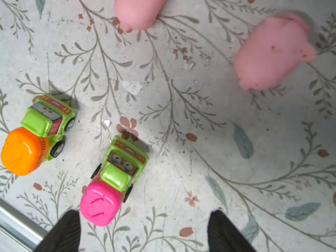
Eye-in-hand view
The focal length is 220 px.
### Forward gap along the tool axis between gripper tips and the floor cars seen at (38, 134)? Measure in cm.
6.0

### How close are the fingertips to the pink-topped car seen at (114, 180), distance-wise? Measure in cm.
5.0

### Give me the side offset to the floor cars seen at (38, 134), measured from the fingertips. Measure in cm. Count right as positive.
-7.1

